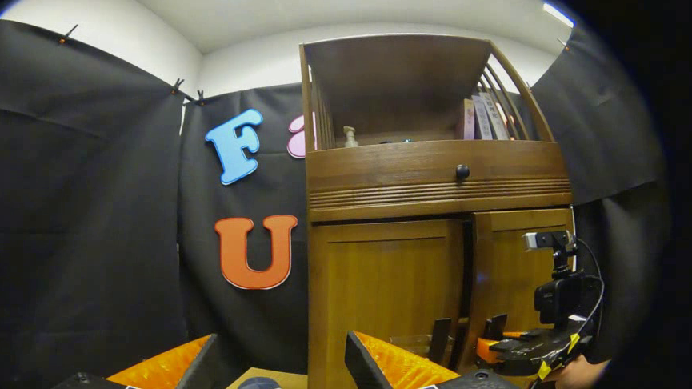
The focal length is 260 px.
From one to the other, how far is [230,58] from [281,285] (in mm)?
1912

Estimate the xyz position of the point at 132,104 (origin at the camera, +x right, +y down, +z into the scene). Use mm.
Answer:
(-703, -395, 608)

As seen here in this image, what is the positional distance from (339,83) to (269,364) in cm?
115.7

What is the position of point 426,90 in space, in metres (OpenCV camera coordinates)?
(0.296, -0.414, 0.803)

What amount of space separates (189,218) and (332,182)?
622 millimetres

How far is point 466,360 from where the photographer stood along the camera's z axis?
1.137 ft

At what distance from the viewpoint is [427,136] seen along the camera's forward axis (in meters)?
0.872

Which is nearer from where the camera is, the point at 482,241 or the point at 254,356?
the point at 482,241

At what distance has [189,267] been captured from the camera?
733 mm

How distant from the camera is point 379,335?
381 mm

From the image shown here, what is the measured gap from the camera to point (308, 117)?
0.518m

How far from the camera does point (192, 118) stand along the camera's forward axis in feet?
3.001

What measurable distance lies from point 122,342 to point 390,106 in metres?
1.236

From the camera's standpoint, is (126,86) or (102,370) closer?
(102,370)

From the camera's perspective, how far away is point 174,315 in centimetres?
60.1

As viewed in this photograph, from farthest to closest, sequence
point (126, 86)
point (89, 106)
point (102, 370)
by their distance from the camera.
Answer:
point (126, 86) → point (89, 106) → point (102, 370)

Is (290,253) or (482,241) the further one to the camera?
(290,253)

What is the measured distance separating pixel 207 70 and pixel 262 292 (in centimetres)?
192.0

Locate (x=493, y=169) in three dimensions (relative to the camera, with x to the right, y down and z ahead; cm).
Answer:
(26.9, -5.8, 40.9)

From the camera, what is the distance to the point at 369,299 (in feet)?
1.289

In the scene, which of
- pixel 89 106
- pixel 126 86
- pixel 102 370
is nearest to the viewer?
pixel 102 370

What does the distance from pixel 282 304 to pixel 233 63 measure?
1.885m

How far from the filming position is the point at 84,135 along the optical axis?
1.359 feet
